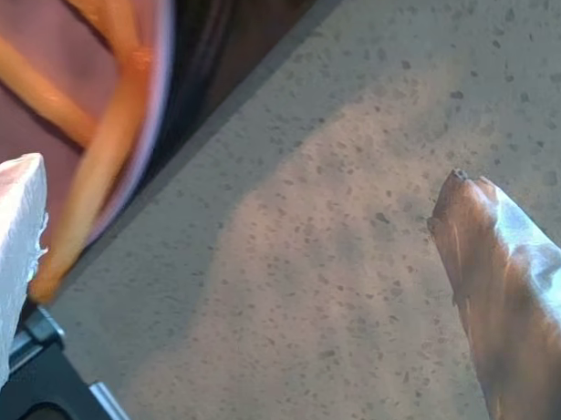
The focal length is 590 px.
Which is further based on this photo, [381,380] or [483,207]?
[381,380]

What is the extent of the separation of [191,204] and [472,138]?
0.400 ft

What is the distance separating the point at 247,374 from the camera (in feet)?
0.962

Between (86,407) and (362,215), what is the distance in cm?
17.6

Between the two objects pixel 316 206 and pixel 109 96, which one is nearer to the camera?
pixel 109 96

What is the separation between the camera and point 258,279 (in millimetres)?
272

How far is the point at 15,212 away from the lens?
97mm

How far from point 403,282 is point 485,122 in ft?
0.233

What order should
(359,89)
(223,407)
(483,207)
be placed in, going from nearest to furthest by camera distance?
1. (483,207)
2. (359,89)
3. (223,407)

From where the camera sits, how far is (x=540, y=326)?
0.303 ft

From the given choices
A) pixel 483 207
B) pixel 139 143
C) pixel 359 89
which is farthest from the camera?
pixel 359 89

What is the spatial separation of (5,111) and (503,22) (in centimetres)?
16.9

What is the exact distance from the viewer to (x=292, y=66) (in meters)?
0.228

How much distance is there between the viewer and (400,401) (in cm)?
26.2

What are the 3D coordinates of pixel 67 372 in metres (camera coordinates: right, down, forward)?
(-0.113, 0.087, 0.298)

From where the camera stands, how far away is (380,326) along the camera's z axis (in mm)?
256

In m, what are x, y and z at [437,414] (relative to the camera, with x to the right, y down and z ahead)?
(0.064, 0.085, 0.256)

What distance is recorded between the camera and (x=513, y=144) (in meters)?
0.212

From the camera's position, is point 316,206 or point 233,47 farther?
point 316,206

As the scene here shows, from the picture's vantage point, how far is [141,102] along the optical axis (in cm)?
15.9

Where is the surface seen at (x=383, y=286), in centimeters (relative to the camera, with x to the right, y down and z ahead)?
(4.1, 3.1, 25.0)

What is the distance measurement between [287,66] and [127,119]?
0.087 m

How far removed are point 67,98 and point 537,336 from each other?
0.492 feet
